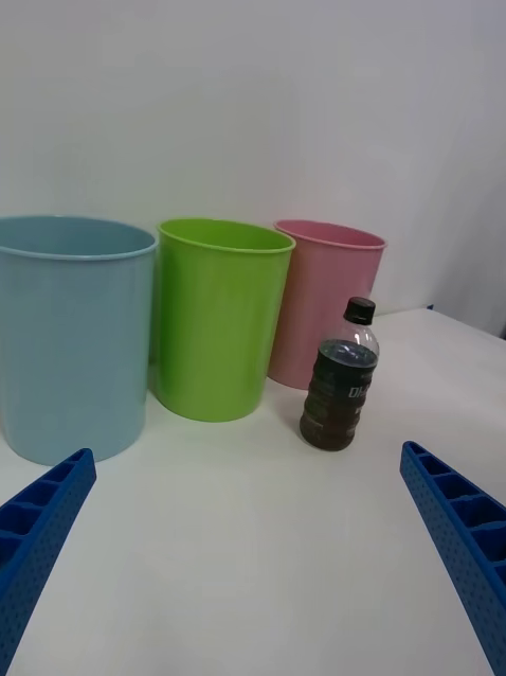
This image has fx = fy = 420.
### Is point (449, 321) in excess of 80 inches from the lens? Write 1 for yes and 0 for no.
0

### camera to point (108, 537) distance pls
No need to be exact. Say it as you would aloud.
Thirteen inches.

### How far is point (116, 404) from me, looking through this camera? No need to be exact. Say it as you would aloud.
Fifteen inches.

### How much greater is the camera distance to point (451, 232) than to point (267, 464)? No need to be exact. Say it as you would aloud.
Twenty-two inches.

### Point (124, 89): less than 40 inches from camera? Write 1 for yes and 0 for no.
1

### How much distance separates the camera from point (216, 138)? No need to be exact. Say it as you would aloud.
Twenty-one inches.

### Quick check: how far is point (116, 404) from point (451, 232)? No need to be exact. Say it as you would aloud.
Thirty-six inches.

